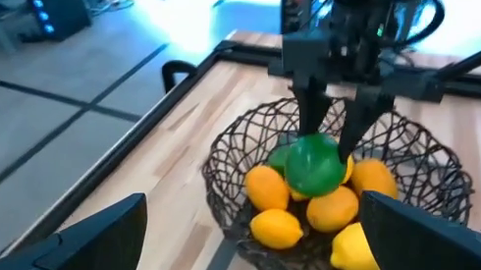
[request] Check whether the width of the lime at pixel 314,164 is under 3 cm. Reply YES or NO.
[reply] NO
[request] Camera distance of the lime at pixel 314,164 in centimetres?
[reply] About 35 cm.
